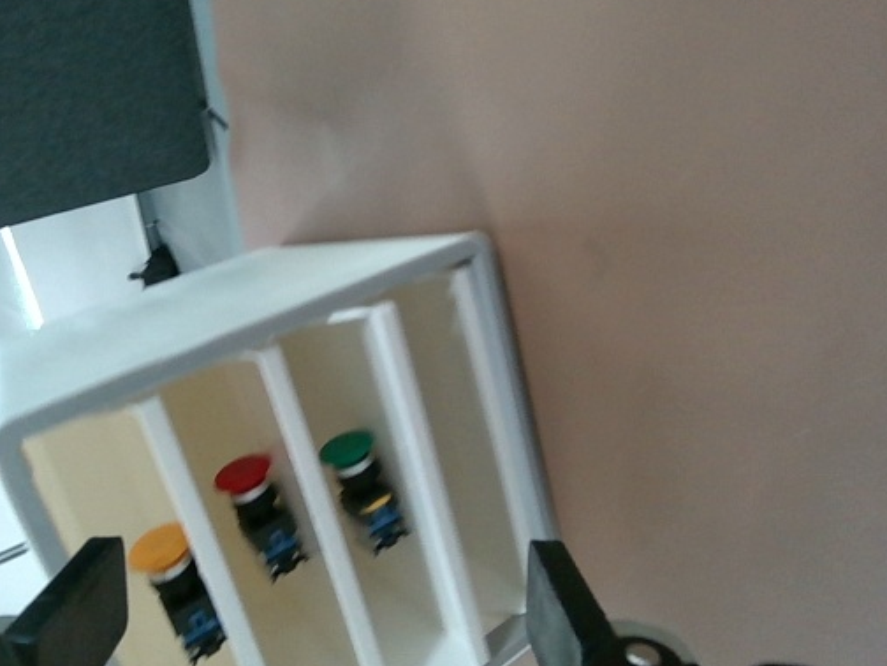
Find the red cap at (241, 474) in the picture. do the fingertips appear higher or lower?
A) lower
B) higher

A

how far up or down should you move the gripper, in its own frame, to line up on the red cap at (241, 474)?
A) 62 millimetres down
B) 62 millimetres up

A

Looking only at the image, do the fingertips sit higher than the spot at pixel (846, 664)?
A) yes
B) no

A

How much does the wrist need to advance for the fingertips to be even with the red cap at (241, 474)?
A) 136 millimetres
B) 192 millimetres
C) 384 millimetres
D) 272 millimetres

D

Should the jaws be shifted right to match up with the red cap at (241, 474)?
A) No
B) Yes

A

